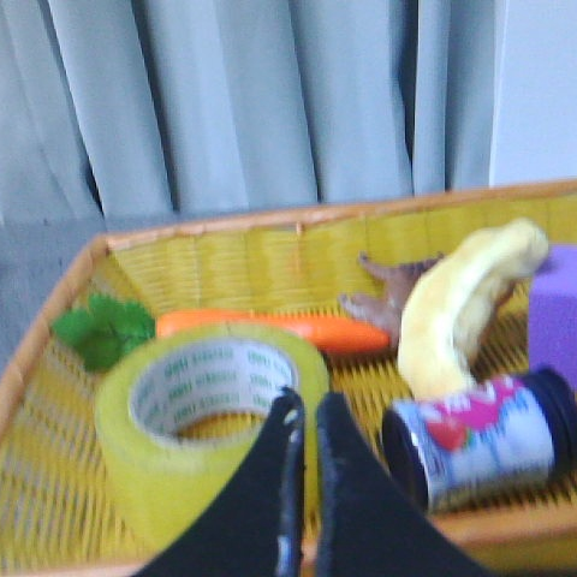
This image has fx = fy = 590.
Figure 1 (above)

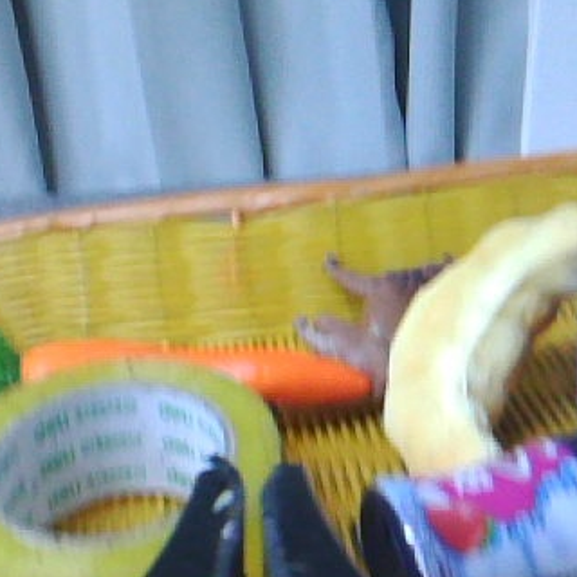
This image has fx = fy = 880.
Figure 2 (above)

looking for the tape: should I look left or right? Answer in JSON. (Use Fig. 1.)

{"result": "left"}

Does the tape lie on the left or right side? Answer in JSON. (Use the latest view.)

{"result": "left"}

